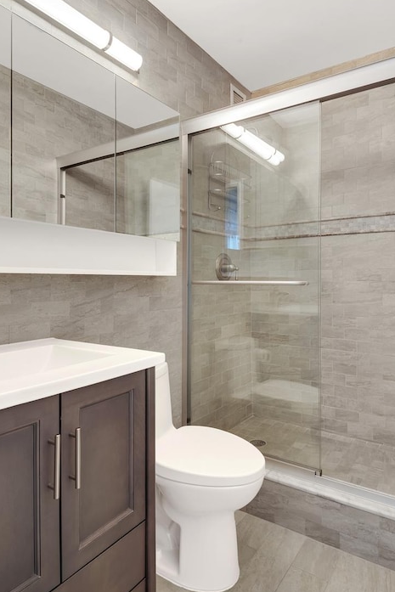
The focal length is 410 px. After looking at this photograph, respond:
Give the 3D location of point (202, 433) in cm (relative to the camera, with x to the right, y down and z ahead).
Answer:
(3, 60, 183)

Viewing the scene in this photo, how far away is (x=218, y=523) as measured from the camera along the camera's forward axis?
154 centimetres

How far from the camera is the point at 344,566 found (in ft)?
5.43

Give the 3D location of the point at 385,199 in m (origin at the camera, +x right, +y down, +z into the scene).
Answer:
(1.20, -0.62, 2.51)

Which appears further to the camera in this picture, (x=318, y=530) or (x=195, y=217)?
(x=195, y=217)

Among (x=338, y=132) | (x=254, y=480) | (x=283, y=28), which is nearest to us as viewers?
(x=254, y=480)

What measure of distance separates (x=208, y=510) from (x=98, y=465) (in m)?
0.58

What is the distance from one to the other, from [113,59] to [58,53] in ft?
1.79

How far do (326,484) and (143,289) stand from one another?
124 centimetres

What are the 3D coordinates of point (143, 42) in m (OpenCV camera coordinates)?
(-0.27, -1.29, 2.03)

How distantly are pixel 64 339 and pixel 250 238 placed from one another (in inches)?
40.7

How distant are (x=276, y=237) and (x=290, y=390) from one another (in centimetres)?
79

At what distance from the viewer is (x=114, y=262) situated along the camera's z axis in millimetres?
1766

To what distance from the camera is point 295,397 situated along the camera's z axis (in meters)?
2.07

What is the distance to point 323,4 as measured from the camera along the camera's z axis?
2.00 metres

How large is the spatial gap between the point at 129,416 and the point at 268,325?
1.11 meters

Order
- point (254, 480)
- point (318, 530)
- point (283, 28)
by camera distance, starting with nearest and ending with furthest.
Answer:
point (254, 480)
point (318, 530)
point (283, 28)

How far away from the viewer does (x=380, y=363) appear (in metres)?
2.55

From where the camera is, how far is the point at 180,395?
234cm

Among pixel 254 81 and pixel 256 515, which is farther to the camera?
pixel 254 81

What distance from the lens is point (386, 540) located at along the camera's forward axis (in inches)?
64.3

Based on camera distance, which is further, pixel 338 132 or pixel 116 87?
pixel 338 132

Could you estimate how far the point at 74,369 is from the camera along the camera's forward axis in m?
1.08
